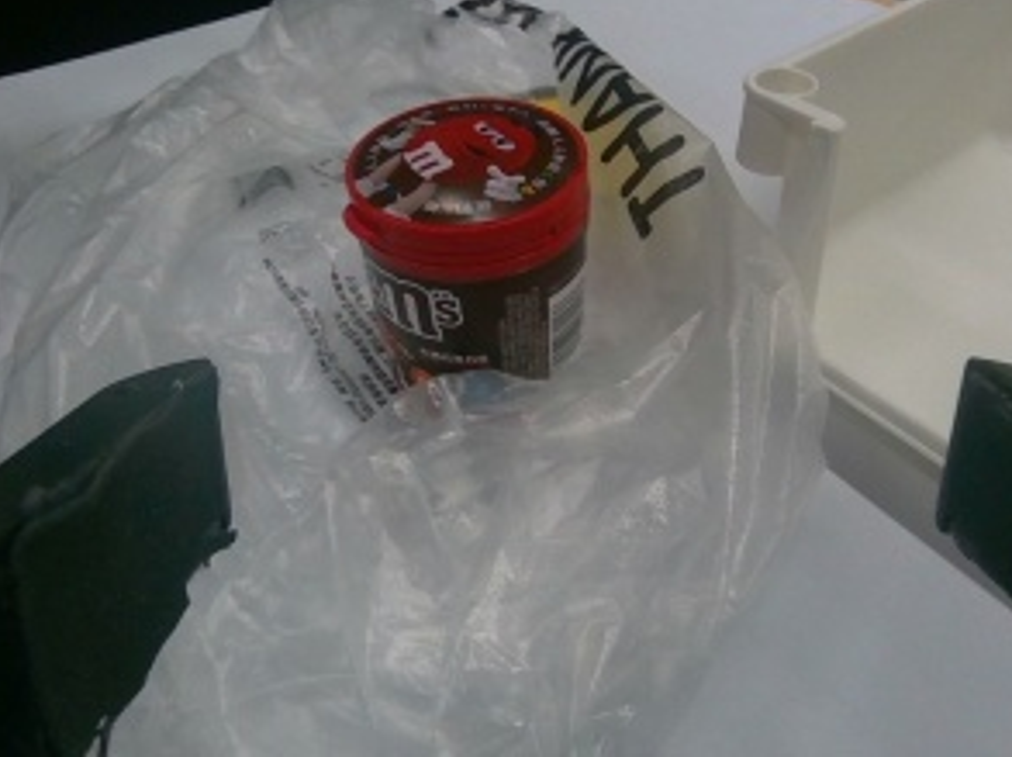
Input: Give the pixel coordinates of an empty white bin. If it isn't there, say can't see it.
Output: (999, 188)
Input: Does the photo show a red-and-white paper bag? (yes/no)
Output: No
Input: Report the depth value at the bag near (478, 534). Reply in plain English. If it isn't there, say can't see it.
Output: The image puts the bag near (478, 534) at a depth of 168 millimeters.
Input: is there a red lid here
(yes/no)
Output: Yes
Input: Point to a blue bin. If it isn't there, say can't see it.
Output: can't see it
